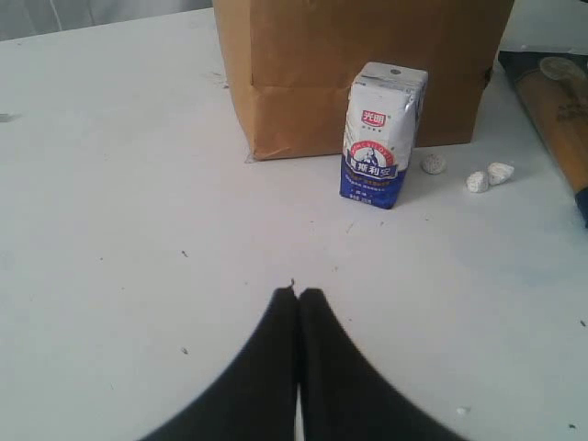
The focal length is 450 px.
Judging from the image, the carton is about 10.7 centimeters long.
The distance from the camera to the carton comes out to 31.8 centimeters.
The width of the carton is 5.2 centimeters.
